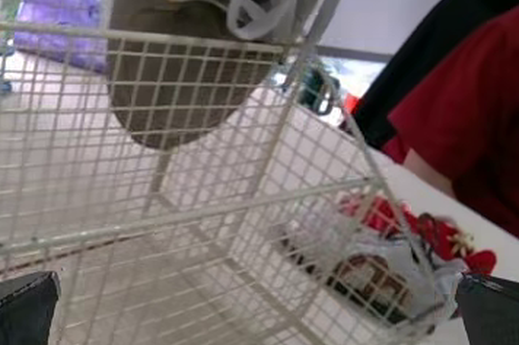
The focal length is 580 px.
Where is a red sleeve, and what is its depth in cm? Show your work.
Position in the image: (471, 98)
Edge pixels: (448, 57), (512, 121)
Span in pixels = sqrt((512 - 448)**2 + (121 - 57)**2) = 91 px
Actual span ~ 14.3 cm
Distance from the camera = focal length * actual span / span in pixels = 580 * 14.3 / 91 = 91.1 cm
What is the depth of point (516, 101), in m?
0.870
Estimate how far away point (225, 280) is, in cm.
40.6
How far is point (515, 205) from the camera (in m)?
0.943
